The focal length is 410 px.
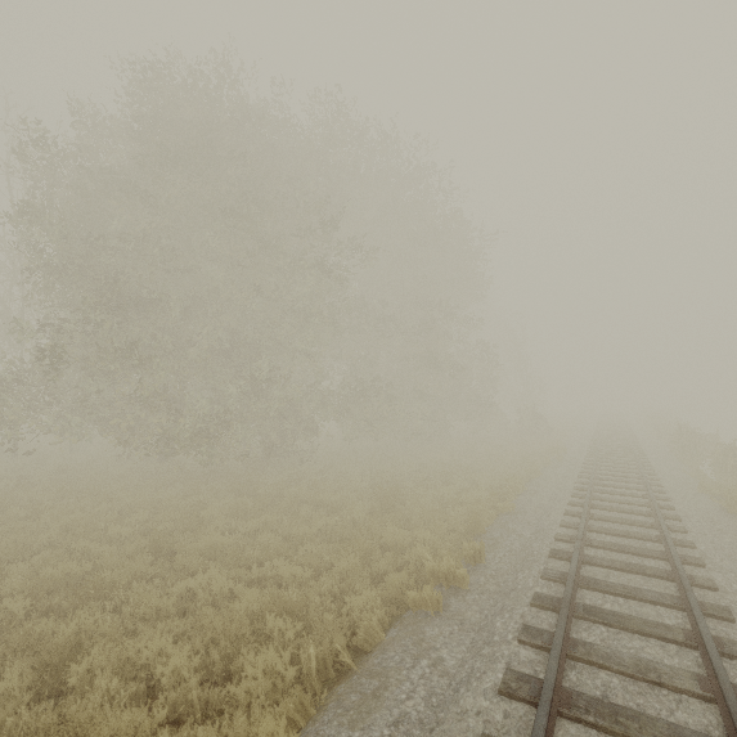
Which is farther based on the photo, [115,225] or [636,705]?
[115,225]

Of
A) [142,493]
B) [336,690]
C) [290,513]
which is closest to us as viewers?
[336,690]

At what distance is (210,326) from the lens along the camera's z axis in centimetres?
1423

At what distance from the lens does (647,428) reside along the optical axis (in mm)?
34559

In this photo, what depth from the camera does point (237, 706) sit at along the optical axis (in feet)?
16.4

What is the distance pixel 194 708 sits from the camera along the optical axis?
4.85 m

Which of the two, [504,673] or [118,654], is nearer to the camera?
[504,673]

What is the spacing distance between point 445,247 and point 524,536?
2032 centimetres

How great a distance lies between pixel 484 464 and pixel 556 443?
768 centimetres

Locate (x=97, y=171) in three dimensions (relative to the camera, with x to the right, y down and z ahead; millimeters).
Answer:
(-9818, -7121, 15032)

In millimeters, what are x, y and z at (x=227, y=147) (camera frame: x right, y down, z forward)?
(-5130, -8030, 14988)

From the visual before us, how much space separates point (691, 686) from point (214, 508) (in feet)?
34.4

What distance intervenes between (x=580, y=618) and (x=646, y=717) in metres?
1.76

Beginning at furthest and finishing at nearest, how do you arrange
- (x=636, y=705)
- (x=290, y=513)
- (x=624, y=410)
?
(x=624, y=410)
(x=290, y=513)
(x=636, y=705)

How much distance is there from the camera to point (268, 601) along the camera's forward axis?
6316 mm

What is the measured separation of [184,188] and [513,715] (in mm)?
15941

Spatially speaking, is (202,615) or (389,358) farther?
(389,358)

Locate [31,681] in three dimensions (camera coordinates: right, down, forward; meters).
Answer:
(-3.97, 3.69, 4.95)

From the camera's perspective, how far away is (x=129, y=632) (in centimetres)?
618

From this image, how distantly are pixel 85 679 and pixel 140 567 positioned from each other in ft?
9.04

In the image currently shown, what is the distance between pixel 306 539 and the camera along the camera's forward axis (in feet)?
31.1

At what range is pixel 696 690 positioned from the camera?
4.25 metres

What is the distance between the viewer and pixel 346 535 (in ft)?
30.7
